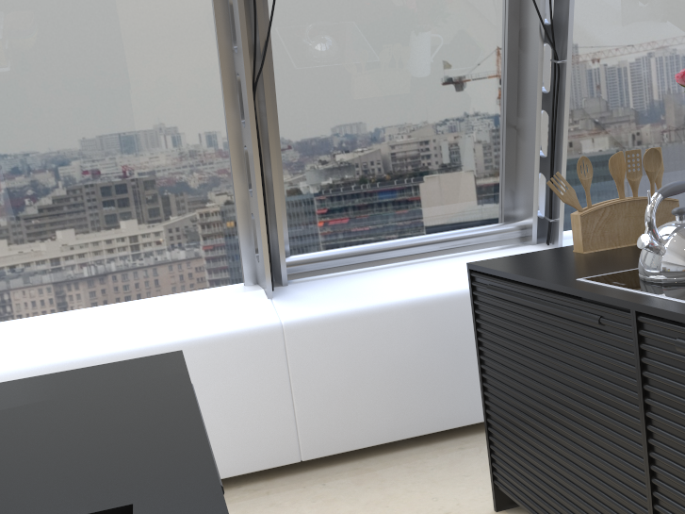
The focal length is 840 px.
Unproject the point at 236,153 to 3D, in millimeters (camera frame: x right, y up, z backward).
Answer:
(-449, 437, -3543)

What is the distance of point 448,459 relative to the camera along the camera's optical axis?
3339 mm

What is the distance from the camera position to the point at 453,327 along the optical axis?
3.50 metres

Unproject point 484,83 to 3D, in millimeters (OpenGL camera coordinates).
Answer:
(642, 782, -3755)

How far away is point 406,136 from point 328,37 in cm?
57

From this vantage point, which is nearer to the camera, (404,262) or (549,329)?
(549,329)

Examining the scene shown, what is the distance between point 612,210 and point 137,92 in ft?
6.27

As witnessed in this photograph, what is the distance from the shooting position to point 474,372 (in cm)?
354

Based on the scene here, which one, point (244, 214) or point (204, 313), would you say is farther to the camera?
point (244, 214)

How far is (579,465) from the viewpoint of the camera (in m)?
2.18

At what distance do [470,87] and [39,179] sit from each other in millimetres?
1883

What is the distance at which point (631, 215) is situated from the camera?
2622mm

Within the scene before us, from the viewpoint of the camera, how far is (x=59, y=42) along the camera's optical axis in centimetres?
324

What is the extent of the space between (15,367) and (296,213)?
1322 millimetres

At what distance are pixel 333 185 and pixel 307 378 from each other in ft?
2.94

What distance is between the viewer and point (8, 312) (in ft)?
11.7

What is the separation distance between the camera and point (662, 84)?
400 cm

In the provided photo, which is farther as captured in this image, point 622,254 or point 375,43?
point 375,43

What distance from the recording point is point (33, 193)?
11.2ft

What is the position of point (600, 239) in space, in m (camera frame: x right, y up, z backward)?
(0.81, 0.06, -2.61)

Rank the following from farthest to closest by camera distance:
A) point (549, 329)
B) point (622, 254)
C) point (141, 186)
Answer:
point (141, 186)
point (622, 254)
point (549, 329)

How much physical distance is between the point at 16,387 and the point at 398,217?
235cm

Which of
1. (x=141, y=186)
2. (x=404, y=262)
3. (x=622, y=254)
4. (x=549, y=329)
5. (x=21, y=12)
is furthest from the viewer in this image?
(x=404, y=262)
